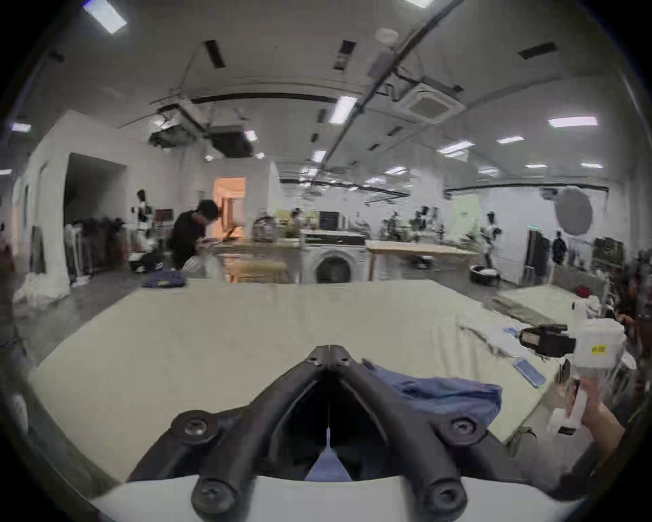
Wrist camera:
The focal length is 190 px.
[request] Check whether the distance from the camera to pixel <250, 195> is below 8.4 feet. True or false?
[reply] false
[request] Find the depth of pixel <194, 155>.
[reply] Depth: 15.0 feet.
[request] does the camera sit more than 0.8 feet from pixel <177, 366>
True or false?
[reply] true
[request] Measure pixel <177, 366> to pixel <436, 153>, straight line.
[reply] The distance is about 28.0 feet.
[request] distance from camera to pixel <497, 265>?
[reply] Looks like 10.5 feet.
